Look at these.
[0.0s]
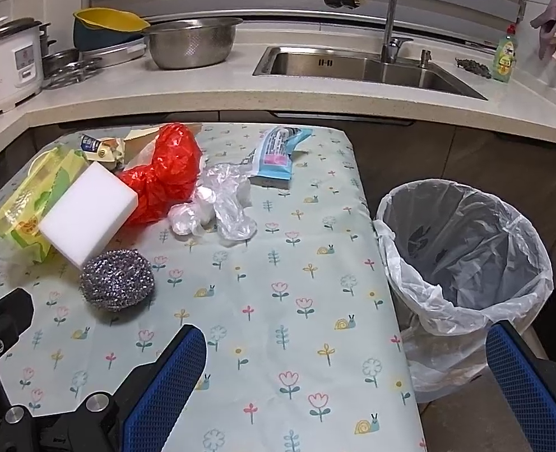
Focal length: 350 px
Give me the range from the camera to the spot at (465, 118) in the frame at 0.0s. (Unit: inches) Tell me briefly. That's 24.8 inches.
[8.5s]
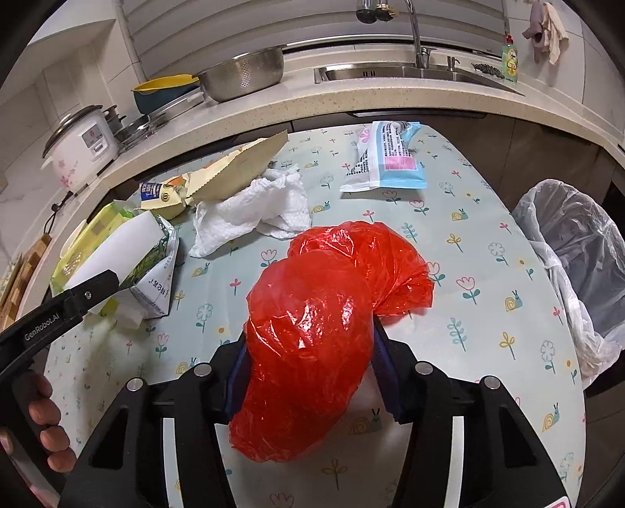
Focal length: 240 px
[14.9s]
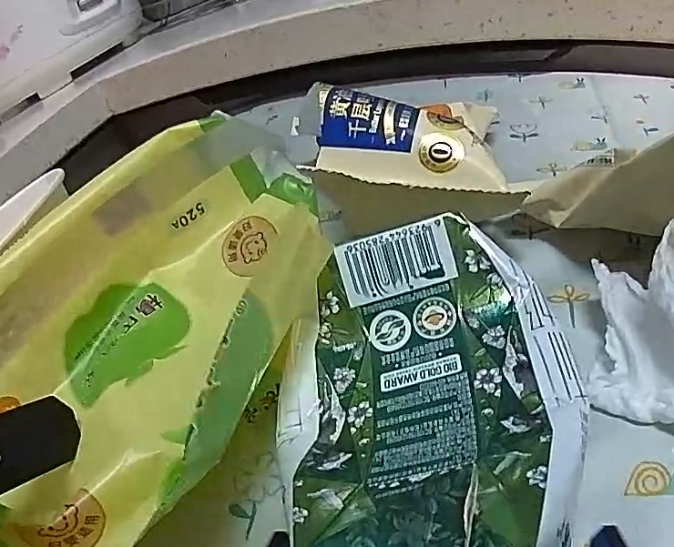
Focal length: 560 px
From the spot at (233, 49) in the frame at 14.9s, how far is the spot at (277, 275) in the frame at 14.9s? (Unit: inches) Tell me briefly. 12.7 inches or so.
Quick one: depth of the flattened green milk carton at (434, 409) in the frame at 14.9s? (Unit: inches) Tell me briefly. Approximately 4.9 inches.
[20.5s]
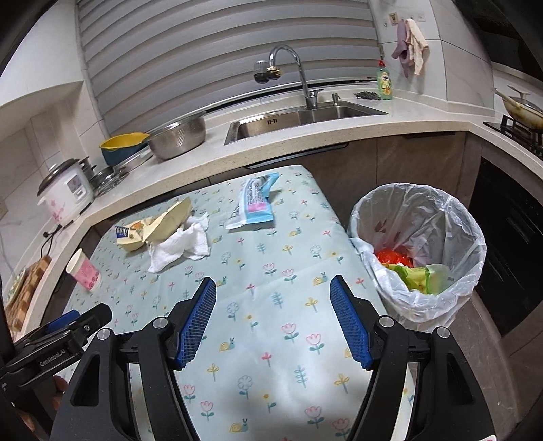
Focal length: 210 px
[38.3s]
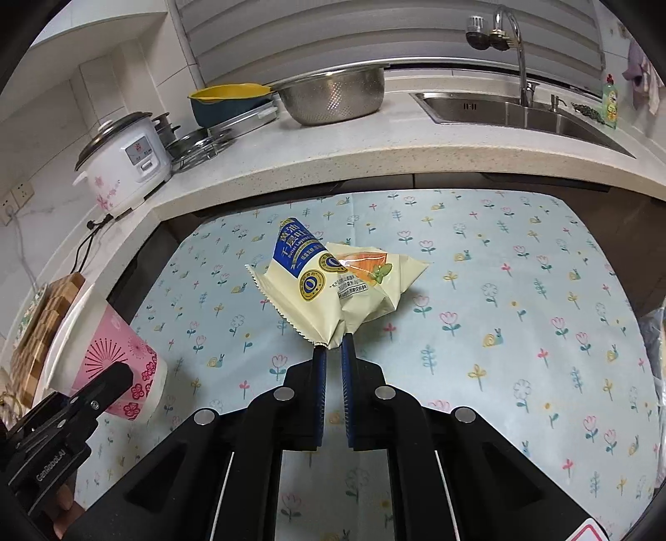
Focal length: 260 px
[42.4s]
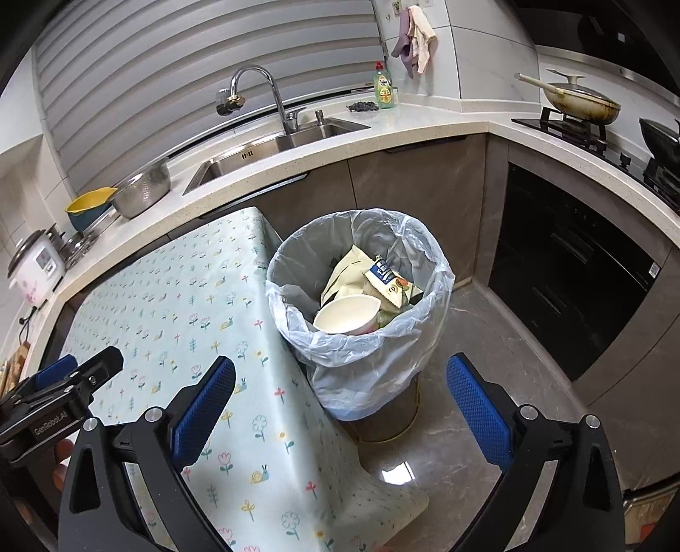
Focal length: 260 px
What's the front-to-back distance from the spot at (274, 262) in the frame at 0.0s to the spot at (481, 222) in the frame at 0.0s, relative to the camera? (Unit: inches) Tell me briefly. 4.6 inches farther.
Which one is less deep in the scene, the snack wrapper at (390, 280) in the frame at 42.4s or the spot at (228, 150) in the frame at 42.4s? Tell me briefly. It looks like the snack wrapper at (390, 280) in the frame at 42.4s is nearer.
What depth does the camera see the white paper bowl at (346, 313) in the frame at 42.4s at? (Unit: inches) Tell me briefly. It's roughly 12.6 inches from the lens.
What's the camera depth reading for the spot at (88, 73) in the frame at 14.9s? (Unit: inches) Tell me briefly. Approximately 21.8 inches.
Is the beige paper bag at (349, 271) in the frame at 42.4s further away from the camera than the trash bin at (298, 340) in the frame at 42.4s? Yes
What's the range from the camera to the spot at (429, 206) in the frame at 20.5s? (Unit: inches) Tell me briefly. I'd say 13.1 inches.
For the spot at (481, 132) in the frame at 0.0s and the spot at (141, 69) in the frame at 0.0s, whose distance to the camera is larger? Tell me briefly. The spot at (141, 69) in the frame at 0.0s is further away.
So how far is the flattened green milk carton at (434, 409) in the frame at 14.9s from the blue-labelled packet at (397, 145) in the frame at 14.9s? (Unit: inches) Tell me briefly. That's roughly 4.4 inches.
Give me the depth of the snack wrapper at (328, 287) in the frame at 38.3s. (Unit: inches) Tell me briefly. 4.6 inches.
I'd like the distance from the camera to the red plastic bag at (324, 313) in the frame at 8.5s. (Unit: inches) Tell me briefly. It's about 3.7 inches away.
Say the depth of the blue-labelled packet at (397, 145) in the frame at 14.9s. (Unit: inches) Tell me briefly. 8.0 inches or so.
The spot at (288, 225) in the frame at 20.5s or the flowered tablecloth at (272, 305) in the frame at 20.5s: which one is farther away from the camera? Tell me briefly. The farther one is the spot at (288, 225) in the frame at 20.5s.
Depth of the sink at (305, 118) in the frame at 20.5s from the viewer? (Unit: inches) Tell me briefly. I'd estimate 35.1 inches.
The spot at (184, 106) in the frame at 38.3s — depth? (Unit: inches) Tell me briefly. Roughly 28.6 inches.
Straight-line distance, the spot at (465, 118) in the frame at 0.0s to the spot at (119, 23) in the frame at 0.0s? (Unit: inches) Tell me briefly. Around 44.6 inches.
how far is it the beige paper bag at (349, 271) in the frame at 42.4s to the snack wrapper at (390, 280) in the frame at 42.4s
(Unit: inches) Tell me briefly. Straight line: 3.2 inches.
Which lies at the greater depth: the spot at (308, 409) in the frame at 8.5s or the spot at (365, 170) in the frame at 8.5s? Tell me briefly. The more distant is the spot at (365, 170) in the frame at 8.5s.
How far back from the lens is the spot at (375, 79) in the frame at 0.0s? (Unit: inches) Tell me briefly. Somewhere near 40.4 inches.
